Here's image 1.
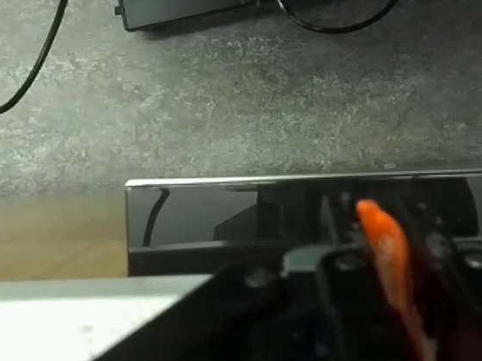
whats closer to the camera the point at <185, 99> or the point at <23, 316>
The point at <23, 316>.
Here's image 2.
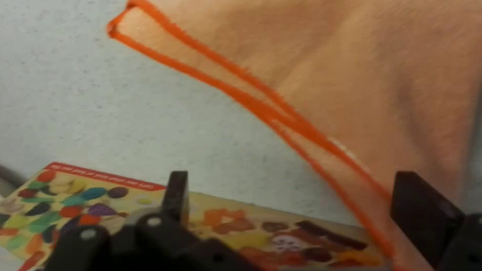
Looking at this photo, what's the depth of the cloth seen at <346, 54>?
195mm.
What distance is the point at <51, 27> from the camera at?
264mm.
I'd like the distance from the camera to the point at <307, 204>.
268mm.
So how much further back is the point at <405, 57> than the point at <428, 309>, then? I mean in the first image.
889mm.
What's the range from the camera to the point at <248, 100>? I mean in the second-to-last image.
1055mm.
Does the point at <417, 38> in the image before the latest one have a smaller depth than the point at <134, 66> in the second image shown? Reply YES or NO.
NO.
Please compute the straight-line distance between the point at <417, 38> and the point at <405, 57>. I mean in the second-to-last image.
36mm.
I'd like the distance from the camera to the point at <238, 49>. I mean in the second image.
213mm.
